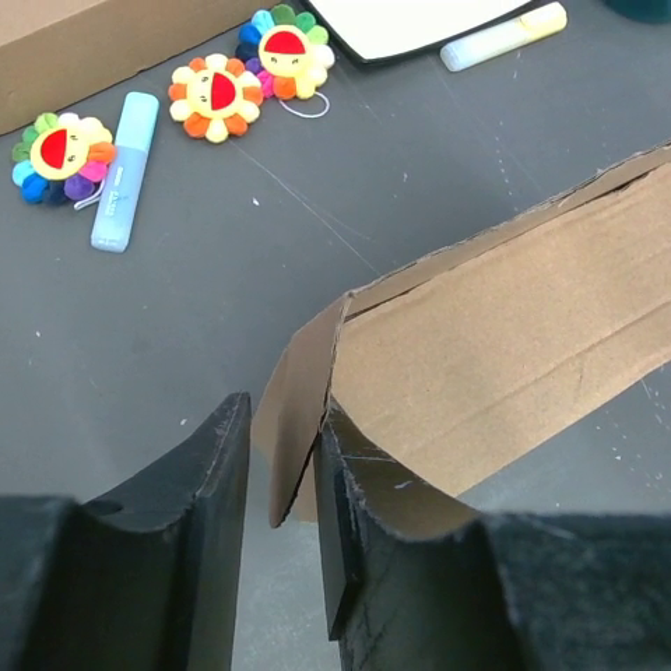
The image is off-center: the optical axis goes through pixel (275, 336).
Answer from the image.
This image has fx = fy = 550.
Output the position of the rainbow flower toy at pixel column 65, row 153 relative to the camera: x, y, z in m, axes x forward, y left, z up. (0.357, 0.138, 0.121)
